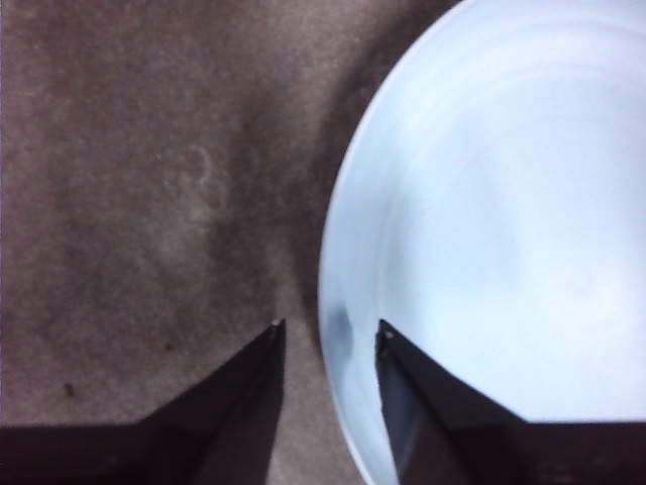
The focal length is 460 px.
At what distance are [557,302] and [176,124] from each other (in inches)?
5.44

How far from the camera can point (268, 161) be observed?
0.468 feet

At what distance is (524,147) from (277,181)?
83 millimetres

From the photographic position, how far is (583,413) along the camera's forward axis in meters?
0.161

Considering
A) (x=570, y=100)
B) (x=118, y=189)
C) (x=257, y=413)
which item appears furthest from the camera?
(x=570, y=100)

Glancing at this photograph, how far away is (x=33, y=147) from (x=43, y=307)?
0.045 m

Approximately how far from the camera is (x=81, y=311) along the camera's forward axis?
5.21 inches

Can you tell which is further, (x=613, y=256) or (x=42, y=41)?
(x=613, y=256)

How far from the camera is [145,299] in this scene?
0.446ft

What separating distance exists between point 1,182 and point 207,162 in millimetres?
56

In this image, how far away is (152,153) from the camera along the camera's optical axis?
136 mm

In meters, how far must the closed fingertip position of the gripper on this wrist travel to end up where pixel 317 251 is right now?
0.028

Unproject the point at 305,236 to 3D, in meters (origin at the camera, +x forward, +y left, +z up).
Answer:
(0.145, 0.008, 0.002)

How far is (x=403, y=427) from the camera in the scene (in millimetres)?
114

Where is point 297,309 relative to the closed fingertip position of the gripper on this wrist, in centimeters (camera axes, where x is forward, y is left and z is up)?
(1.2, 1.1, 0.6)

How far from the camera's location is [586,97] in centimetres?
15.7

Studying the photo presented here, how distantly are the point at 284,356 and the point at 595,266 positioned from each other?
0.369 ft

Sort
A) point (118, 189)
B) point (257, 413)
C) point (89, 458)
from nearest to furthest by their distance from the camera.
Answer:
point (89, 458)
point (257, 413)
point (118, 189)

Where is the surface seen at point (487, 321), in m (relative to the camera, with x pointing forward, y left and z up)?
(0.154, -0.052, -0.026)

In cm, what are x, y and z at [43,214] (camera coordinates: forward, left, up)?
(13.0, 8.1, 0.8)

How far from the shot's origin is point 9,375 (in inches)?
5.07

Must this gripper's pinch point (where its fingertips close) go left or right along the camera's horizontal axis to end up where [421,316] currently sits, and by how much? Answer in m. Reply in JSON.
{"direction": "right", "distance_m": 0.029}

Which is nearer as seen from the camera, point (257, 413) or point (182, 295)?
point (257, 413)

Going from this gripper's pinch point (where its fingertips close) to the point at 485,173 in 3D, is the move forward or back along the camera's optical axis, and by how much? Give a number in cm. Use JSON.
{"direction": "forward", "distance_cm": 1.9}

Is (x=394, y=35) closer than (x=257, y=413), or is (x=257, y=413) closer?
(x=257, y=413)

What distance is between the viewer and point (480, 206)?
5.97 inches

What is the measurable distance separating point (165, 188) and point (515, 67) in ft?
0.381
